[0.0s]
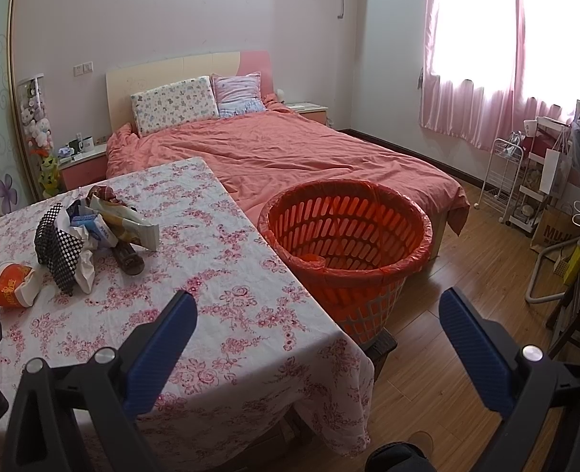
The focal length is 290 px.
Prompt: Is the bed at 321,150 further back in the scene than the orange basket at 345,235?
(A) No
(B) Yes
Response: (B)

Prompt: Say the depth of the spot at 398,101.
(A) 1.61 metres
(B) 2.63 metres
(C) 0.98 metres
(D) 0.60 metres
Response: (B)

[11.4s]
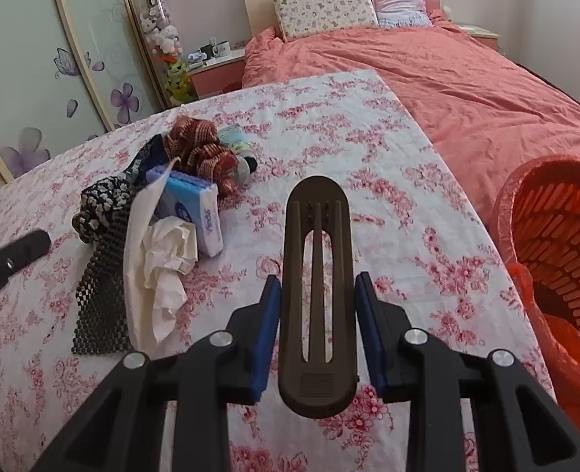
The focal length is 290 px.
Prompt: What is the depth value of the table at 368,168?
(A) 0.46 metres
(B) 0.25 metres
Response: (B)

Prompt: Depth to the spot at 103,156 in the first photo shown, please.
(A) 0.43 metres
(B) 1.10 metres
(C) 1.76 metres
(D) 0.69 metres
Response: (C)

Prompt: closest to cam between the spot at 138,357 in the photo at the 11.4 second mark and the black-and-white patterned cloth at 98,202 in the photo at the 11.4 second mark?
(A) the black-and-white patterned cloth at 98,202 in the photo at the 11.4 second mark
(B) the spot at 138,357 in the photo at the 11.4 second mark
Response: (B)

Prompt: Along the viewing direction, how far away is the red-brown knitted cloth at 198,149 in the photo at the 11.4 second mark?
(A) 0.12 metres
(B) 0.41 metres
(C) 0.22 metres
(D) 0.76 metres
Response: (C)

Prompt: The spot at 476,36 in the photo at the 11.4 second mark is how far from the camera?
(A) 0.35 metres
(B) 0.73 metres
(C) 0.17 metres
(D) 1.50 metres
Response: (D)

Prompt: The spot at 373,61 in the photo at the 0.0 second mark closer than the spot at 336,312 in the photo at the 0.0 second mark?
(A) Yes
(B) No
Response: (B)

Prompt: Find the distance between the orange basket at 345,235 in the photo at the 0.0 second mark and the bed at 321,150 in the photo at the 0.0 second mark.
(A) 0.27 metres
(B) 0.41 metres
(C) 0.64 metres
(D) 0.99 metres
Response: (D)

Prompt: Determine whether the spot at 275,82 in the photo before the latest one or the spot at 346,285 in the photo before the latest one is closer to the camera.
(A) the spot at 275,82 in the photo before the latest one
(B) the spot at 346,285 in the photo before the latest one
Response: (B)

